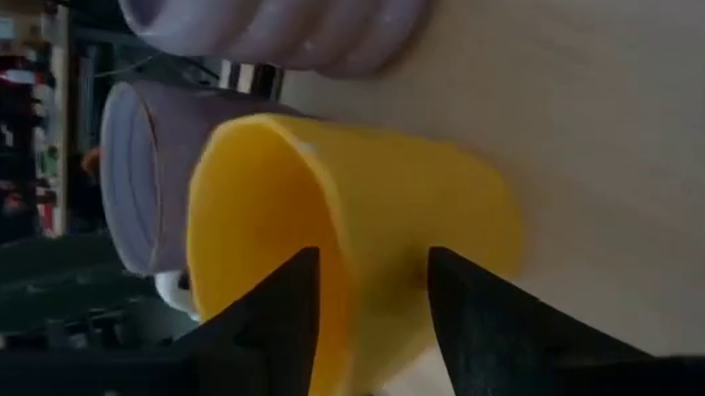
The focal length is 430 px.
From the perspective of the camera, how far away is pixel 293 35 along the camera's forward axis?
0.157 metres

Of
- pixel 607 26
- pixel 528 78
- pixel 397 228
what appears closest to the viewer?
pixel 397 228

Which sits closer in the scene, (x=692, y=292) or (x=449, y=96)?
(x=692, y=292)

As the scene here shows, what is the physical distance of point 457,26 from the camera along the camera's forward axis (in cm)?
17.3

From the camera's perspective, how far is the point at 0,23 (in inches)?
85.88

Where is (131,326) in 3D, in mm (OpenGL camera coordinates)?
(-2059, -1190, -3956)

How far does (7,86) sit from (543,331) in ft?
10.875

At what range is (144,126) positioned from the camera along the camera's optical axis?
0.605ft

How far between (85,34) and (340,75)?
2.805 m

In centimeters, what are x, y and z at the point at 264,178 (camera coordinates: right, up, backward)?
(-3.2, 0.7, -15.4)

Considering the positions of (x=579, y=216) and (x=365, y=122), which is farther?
(x=365, y=122)

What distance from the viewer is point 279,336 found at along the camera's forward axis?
6.6 cm

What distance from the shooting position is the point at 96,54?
8.209 feet

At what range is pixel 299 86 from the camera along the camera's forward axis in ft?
0.848

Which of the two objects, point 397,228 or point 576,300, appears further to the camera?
point 576,300

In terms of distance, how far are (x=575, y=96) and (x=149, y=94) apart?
160 mm

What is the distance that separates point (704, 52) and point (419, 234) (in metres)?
0.092

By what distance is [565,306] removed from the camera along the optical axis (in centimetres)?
15.4

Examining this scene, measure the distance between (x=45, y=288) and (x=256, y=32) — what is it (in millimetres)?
291

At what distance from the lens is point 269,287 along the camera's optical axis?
80 millimetres

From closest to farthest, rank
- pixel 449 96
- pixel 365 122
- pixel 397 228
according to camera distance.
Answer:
pixel 397 228 < pixel 449 96 < pixel 365 122

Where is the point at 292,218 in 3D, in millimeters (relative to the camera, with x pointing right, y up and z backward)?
(-23, -8, -164)
